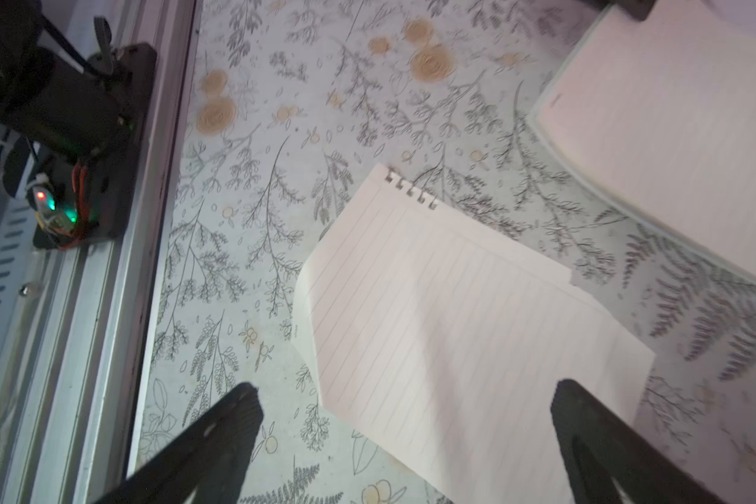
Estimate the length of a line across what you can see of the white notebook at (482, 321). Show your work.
Physical span ≈ 14.8 cm
Edge pixels: (388, 451), (533, 251)
Apparent span = √((533 - 388)² + (451 - 251)²) = 247 px
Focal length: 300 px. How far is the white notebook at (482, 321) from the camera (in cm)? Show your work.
Distance = focal length × physical span / apparent span = 300 × 14.8 / 247 = 18.0 cm
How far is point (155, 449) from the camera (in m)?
0.194
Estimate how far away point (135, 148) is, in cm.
27.2
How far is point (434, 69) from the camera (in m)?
0.269
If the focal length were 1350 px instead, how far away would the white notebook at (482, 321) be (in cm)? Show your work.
Distance = focal length × physical span / apparent span = 1350 × 14.8 / 247 = 80.9 cm
